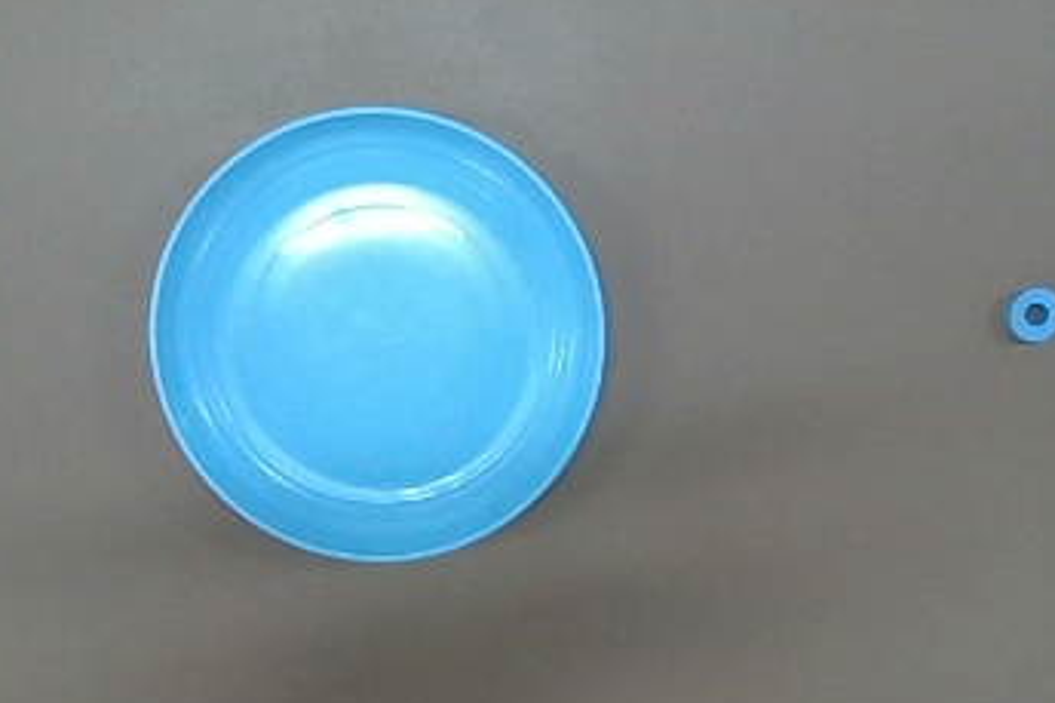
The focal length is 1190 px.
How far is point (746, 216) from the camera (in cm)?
53.5
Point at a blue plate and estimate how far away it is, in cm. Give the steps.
Position in the image: (378, 336)
Edges: (216, 172), (540, 496)
Apparent size = sqrt((540 - 216)^2 + (496 - 172)^2) = 458 px
Actual size ≈ 19.8 cm
Distance = focal length * actual size / apparent size = 1190 * 19.8 / 458 = 51.4 cm
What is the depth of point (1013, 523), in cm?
56.5
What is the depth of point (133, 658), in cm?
56.4
